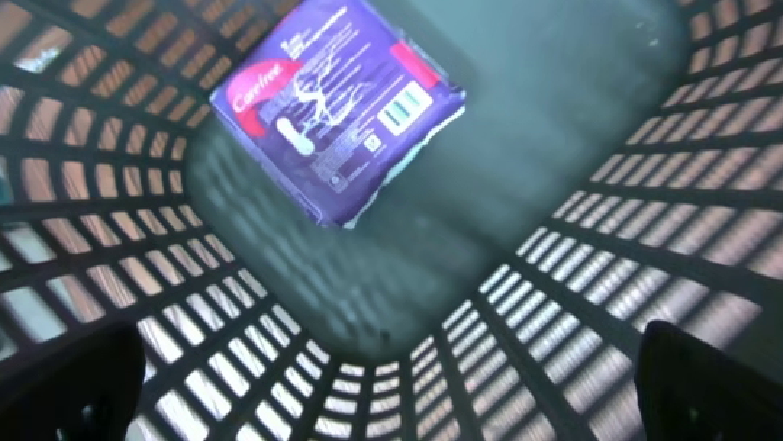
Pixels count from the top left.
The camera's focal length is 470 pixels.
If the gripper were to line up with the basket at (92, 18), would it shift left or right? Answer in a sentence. To bring the tool in line with the basket, nudge it left.
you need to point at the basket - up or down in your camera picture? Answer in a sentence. In the camera picture, the jaws need to travel toward the basket by going up.
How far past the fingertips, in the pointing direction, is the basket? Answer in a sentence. Counting only the direction the gripper points, the basket is ahead of the jaw tips by 169 mm.
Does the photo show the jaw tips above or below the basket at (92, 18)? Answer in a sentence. The jaw tips appear below the basket at (92, 18) in the photo.
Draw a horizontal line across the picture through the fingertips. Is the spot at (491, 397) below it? Yes.
